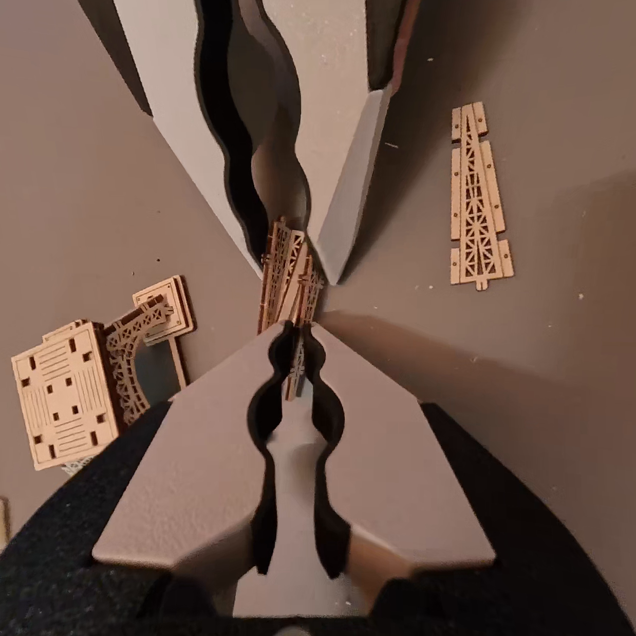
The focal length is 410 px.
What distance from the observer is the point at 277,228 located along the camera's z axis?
0.511ft

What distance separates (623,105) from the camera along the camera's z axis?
0.461 feet

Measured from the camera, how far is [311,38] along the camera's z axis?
4.23 inches

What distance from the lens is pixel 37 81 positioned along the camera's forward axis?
0.724 ft

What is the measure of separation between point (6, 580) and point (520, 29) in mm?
198

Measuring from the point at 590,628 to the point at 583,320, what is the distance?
10.2cm

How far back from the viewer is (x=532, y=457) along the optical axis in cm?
13.4

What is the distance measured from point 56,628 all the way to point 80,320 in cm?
17.0

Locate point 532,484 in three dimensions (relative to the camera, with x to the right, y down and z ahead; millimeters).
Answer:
(69, 55, 132)

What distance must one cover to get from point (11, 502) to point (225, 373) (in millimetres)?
189

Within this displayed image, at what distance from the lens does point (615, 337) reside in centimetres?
13.2

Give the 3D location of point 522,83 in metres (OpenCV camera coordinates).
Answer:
(0.065, -0.073, 0.150)

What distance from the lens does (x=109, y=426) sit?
0.140m

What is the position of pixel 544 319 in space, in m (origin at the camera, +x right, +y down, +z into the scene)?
(0.072, 0.003, 0.138)

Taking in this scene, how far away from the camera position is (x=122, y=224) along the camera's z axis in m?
0.195

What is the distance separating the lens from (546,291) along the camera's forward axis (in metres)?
0.139
